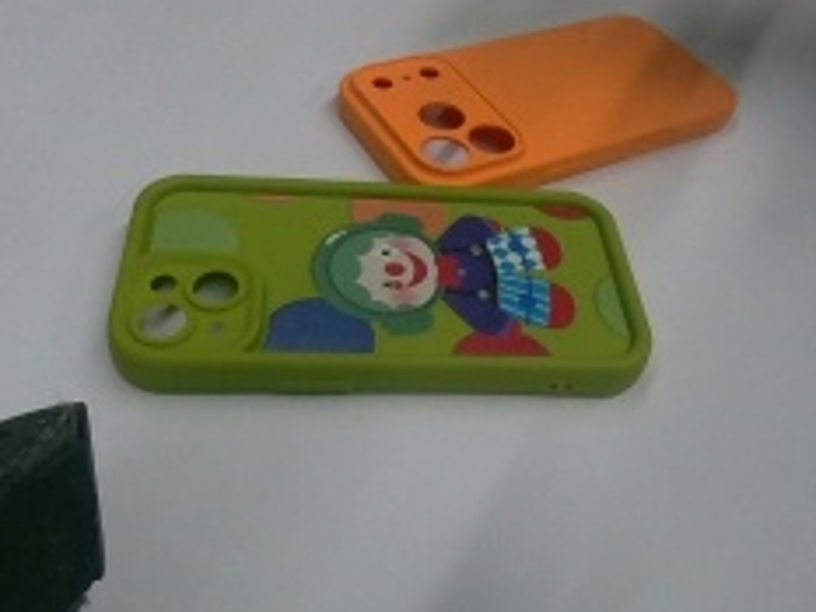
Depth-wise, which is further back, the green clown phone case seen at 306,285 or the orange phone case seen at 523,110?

The orange phone case

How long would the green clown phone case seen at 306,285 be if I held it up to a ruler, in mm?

About 145 millimetres

